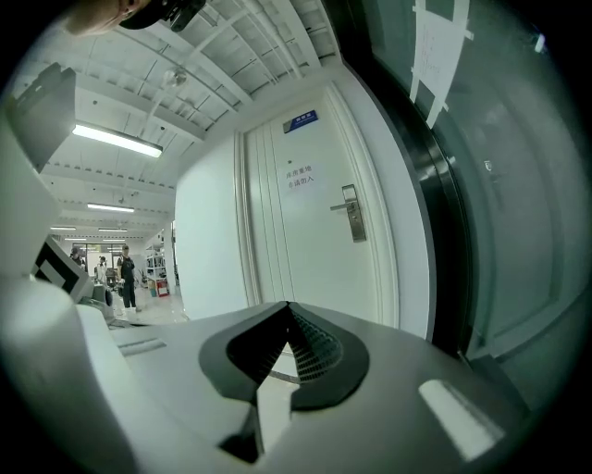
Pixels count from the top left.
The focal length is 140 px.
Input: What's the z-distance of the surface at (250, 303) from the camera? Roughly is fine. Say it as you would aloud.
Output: forty-one inches
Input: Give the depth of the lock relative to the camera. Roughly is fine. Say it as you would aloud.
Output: thirty-one inches
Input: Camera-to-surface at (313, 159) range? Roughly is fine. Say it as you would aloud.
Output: thirty-five inches
